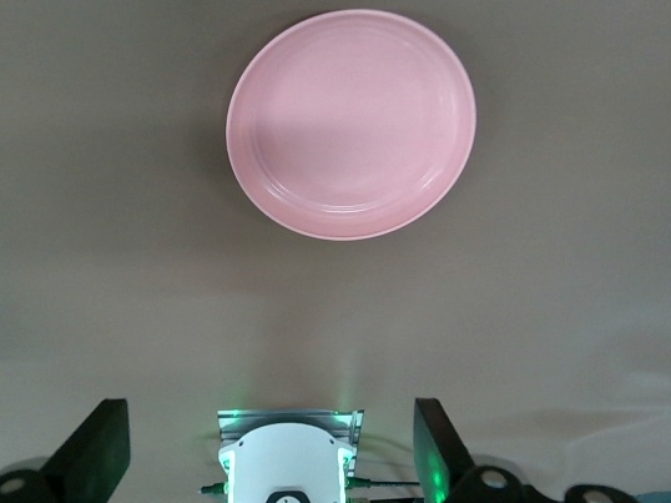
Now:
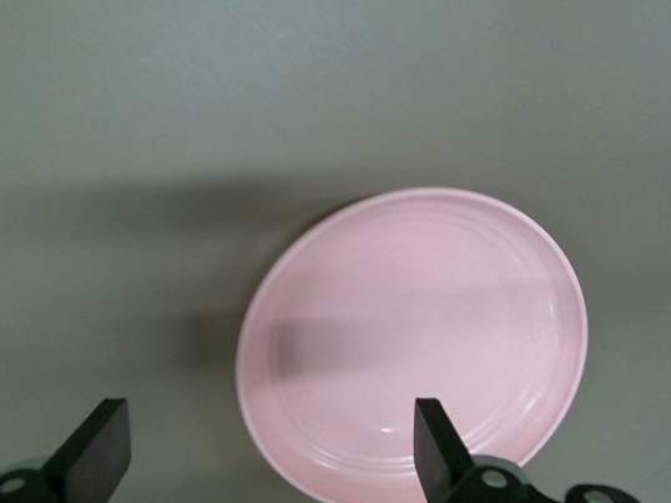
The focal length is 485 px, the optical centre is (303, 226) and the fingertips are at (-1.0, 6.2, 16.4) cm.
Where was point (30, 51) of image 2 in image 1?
out of view
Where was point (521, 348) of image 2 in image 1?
[430, 139]
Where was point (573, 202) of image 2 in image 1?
[487, 33]
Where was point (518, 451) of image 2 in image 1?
[414, 211]
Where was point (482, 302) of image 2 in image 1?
[405, 102]
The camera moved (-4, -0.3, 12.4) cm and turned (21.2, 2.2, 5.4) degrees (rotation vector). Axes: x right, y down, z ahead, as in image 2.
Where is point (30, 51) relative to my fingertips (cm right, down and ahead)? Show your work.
Match in image 1: out of view, so can't triangulate
Depth by eye ≈ 22.9 cm
Right of the camera = (x - centre x) * depth / focal length = (30 - 303) * 22.9 / 485 = -12.9 cm
Down from the camera = (y - centre y) * depth / focal length = (51 - 226) * 22.9 / 485 = -8.3 cm
Offset = (right, down, depth) - fingertips = (-12.9, -8.3, 22.9) - (-1.0, 6.2, 16.4) = (-11.9, -14.5, 6.5) cm
Is that point where the fingertips would close? no
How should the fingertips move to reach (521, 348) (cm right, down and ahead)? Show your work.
Match in image 1: (430, 139)
Lens distortion: small
Corrected for the turn = (430, 139) rotated by (-21.2, -2.2, -5.4) degrees = (410, 310)
Shift in x = 410 - 521 = -111 px
Pixels from centre = 410 - 303 = 107 px
Depth = (focal length * move right - pixels from centre * move ahead) / shift = (485 * (-4) - 107 * 12.4) / (-111) = (-1940 - 1326.8) / (-111) = -3266.8 / (-111) = 29.4 cm
Right of the camera ≈ 13.4 cm
Down from the camera ≈ 7.5 cm
Offset = (right, down, depth) - fingertips = (13.4, 7.5, 29.4) - (-1.0, 6.2, 16.4) = (14.4, 1.3, 13.0) cm
Is that point where the fingertips would close? no
